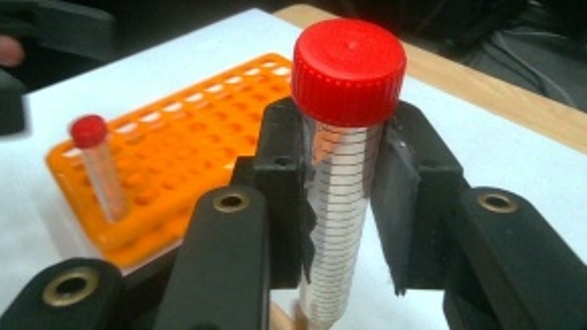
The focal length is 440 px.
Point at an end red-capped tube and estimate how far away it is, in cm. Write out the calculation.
Location: (347, 55)
Opposite edges: (294, 64), (401, 82)
Size in the image = √((401 - 294)² + (82 - 64)²) = 109 px
Physical size ≈ 1.7 cm
Depth = focal length × physical size / size in the image = 440 × 1.7 / 109 = 6.9 cm
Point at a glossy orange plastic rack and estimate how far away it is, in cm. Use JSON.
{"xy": [177, 140], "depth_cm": 36.9}
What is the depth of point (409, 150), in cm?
7.6
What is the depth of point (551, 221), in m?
0.338
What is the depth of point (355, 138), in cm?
7.4
